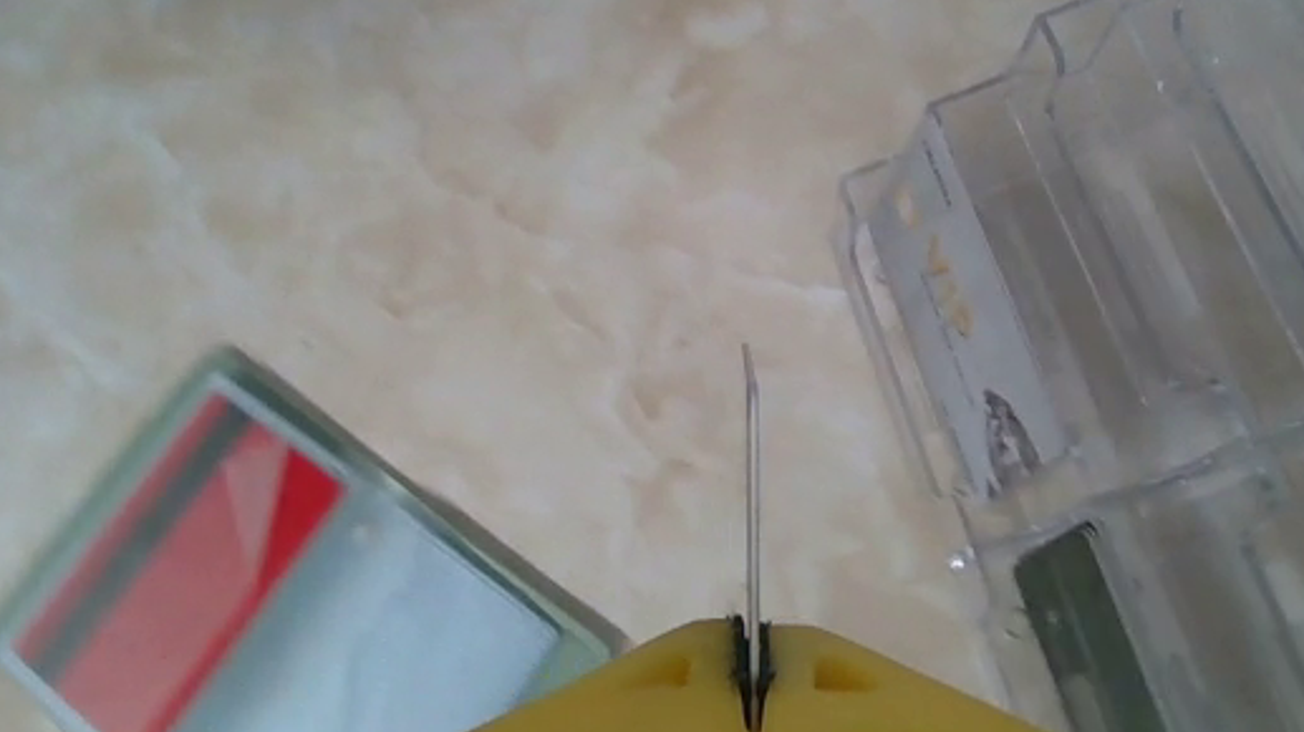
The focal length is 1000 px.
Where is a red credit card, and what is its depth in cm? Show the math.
Pixel: (182, 566)
Edge pixels: (77, 708), (281, 439)
Span in the image = √((281 − 77)² + (708 − 439)²) = 338 px
Actual span ≈ 8.6 cm
Distance from the camera = focal length × actual span ÷ span in the image = 1000 × 8.6 ÷ 338 = 25.4 cm
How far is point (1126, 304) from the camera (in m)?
0.252
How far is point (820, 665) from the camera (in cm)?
8.2
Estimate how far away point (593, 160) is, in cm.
30.7
